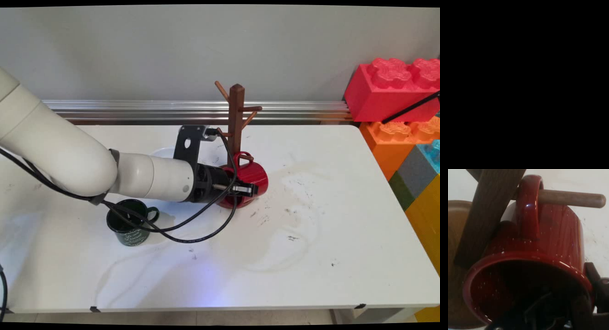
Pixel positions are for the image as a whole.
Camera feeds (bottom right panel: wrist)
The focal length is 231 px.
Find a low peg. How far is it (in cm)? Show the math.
Pixel: (571, 198)
Opposite edges: (538, 196), (605, 201)
Size in pixels = sqrt((605 - 538)^2 + (201 - 196)^2) = 67 px
Physical size ≈ 4.6 cm
Depth = focal length * physical size / size in pixels = 231 * 4.6 / 67 = 15.9 cm
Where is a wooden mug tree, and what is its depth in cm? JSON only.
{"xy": [494, 200], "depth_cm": 15.8}
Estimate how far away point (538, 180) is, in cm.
16.4
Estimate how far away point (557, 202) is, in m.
0.164
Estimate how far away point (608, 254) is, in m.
0.387
